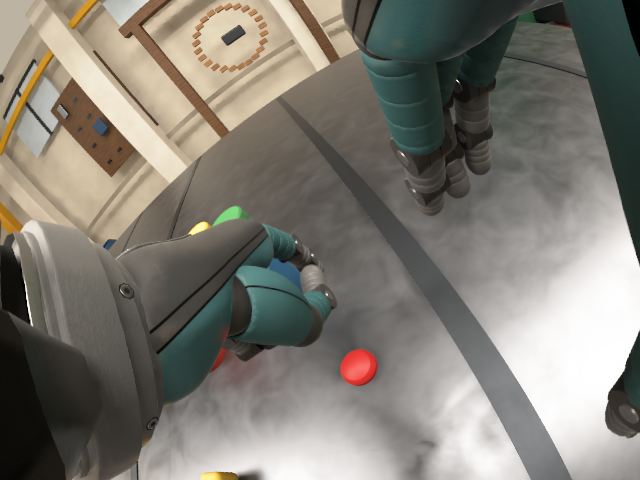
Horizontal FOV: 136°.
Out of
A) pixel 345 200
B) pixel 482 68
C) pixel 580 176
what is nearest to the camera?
pixel 482 68

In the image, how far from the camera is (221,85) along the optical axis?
117.28 inches

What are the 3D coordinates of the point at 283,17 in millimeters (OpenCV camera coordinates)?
(-416, -2538, 2322)

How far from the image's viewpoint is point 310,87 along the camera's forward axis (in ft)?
3.068

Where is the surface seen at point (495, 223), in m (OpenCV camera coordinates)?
(0.167, -0.016, 0.219)

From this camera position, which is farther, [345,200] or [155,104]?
[155,104]

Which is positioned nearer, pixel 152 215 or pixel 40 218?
pixel 152 215

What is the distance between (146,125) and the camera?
263.5 cm

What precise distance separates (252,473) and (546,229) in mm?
352

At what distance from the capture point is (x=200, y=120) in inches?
125.22

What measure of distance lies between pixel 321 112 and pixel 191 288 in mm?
686

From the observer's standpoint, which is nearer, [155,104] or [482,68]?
[482,68]

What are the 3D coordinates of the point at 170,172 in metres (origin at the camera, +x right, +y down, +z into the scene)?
(-1.966, -0.888, 3.097)

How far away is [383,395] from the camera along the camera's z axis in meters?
0.182

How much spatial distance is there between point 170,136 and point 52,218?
254.1 cm

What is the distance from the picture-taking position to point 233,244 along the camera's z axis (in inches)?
3.83

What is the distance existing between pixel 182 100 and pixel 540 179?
12.665ft

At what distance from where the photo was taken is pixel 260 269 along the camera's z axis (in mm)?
98

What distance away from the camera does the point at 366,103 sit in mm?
548

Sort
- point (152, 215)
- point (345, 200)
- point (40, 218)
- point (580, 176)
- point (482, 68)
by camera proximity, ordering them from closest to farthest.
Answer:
point (482, 68) < point (580, 176) < point (345, 200) < point (152, 215) < point (40, 218)

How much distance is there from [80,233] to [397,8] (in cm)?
7.2

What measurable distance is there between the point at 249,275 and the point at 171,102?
389.6 centimetres

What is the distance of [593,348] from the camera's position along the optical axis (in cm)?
10.9
